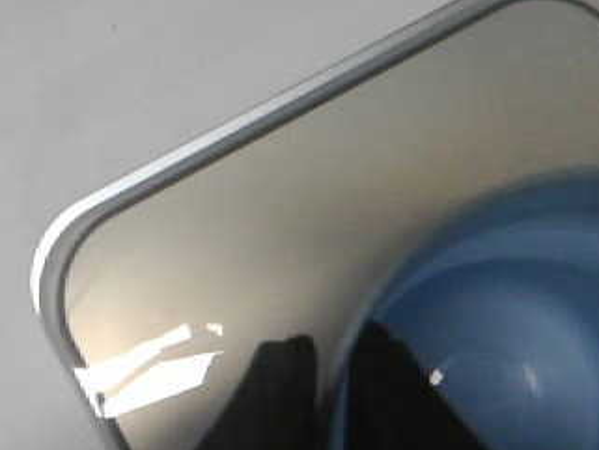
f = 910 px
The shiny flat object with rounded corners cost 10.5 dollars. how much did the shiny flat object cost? It cost 10.5 dollars.
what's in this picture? A close-up of a blue bowl or cup on a shiny silver surface with rounded corners, with dark gripper fingers at the bottom edge.
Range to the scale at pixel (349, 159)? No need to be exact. Approx. 19 centimeters.
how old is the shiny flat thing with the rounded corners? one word Unknown
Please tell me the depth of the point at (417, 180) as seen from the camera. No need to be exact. Approx. 19 centimeters.
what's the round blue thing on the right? It's a bowl or cup.
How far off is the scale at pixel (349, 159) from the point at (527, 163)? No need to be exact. Approx. 4 centimeters.
